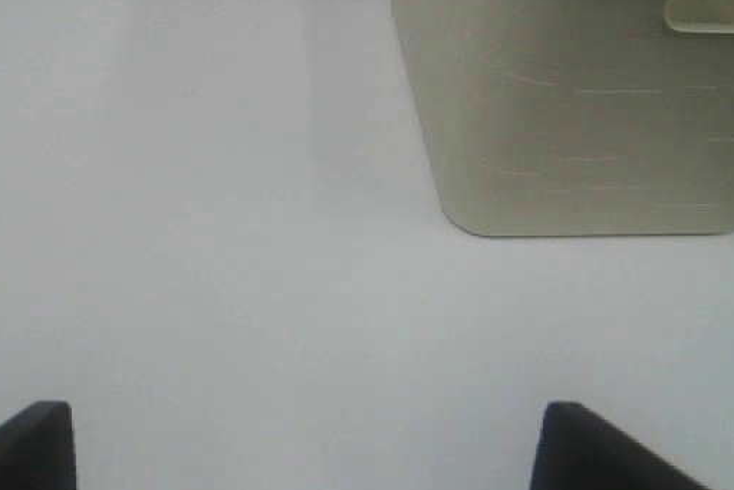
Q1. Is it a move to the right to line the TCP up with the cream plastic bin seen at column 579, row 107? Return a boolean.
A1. True

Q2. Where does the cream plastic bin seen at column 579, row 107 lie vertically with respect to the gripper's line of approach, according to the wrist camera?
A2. Up 13 mm

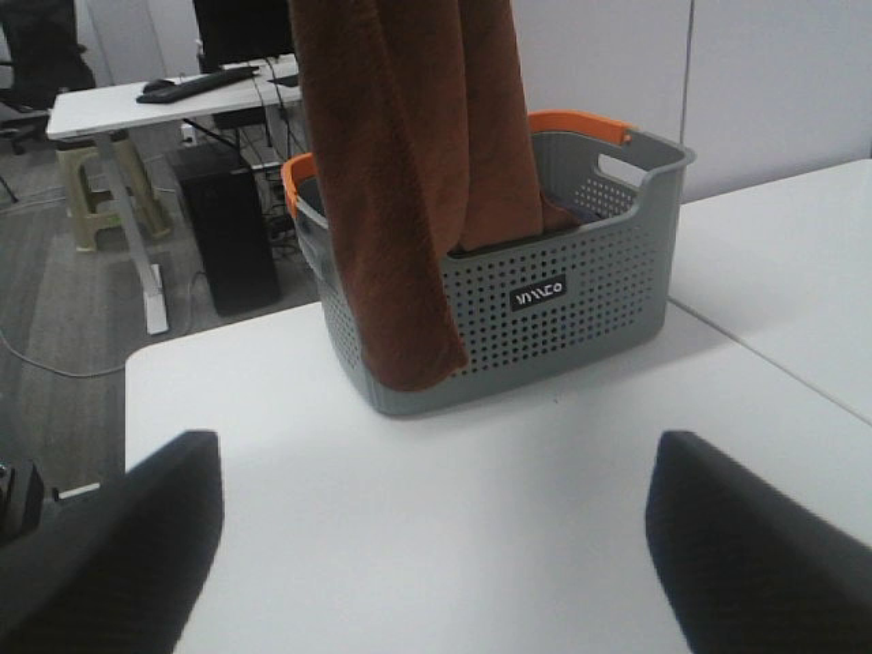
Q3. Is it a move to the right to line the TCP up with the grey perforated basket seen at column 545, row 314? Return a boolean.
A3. True

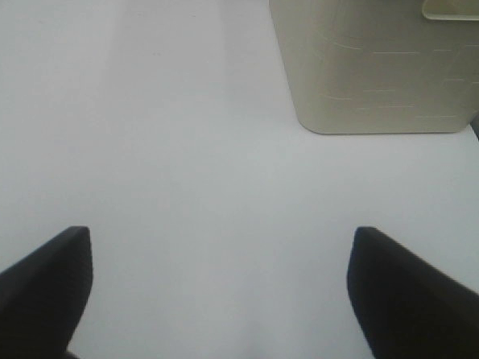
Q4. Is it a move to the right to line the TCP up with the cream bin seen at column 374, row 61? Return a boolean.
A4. True

